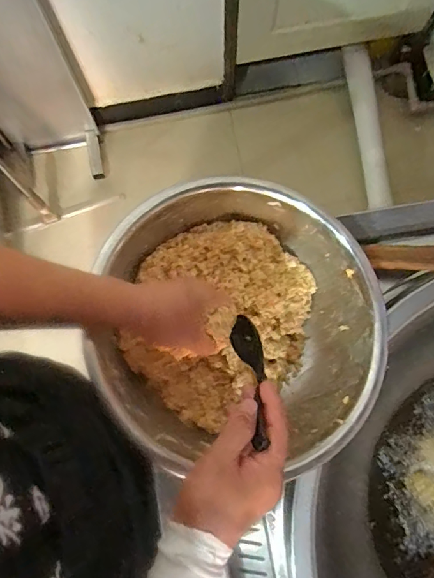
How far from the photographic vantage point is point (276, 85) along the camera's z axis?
1471mm

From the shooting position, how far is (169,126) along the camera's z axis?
1479 mm

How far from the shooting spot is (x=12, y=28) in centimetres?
117.5

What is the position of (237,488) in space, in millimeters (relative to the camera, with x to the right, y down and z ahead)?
(16, 156, 356)

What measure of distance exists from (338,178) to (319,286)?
3.339 feet

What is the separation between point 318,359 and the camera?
649mm

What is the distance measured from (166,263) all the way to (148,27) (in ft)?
2.78

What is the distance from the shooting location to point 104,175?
4.832 ft

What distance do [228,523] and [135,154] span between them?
132.3cm

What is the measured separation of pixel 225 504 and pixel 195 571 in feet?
0.17

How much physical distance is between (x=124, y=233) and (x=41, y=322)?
6.66 inches

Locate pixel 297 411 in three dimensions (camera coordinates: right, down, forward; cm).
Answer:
(10.9, 16.6, 61.4)

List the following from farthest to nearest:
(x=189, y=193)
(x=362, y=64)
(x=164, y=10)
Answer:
(x=362, y=64), (x=164, y=10), (x=189, y=193)

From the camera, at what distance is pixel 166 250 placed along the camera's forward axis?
61.0 centimetres

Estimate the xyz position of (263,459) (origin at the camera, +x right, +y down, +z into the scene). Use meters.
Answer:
(0.038, 0.139, 0.371)

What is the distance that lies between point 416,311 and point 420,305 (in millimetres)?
11

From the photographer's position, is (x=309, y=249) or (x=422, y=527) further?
(x=422, y=527)

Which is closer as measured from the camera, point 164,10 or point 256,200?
point 256,200

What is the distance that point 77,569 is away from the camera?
0.31 m

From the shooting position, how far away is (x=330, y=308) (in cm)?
65.4

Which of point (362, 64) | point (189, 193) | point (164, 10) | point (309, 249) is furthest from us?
point (362, 64)

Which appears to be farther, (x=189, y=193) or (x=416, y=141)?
(x=416, y=141)

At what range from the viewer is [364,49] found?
142.2cm
